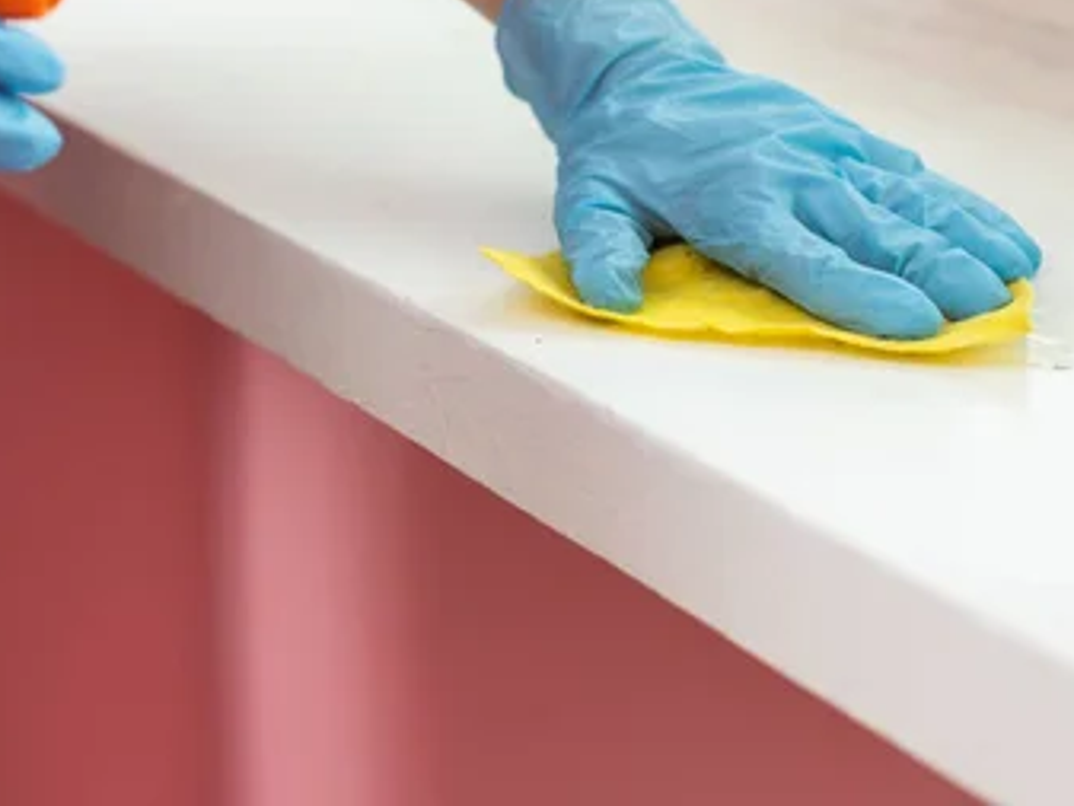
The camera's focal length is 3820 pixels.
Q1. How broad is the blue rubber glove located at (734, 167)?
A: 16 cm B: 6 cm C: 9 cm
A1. C

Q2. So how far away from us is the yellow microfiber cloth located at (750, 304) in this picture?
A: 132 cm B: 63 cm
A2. A

